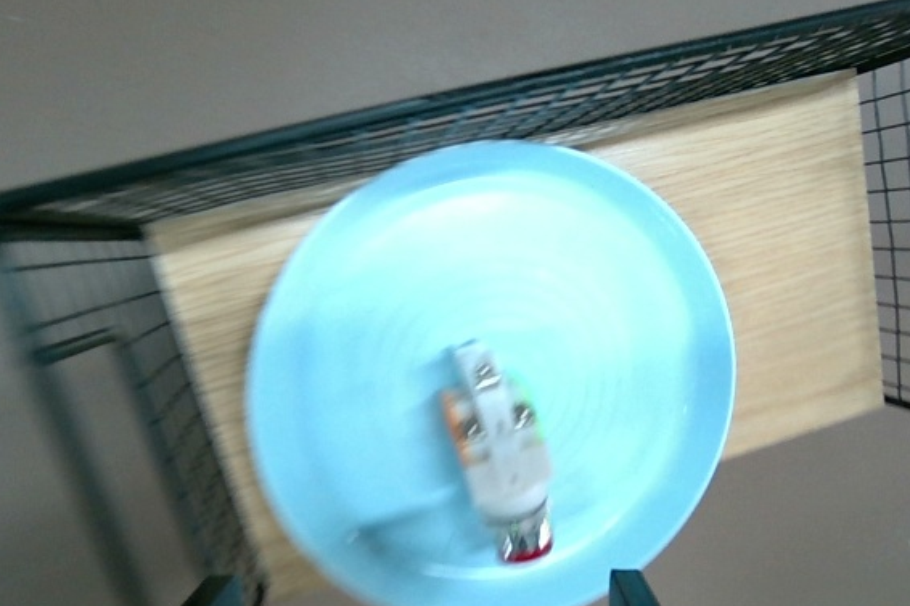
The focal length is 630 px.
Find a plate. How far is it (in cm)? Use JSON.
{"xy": [592, 296], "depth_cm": 24.6}
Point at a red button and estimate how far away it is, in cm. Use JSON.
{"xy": [529, 553], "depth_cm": 22.9}
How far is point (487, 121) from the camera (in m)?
0.174
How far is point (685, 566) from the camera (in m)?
0.477
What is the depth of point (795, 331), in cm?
27.4
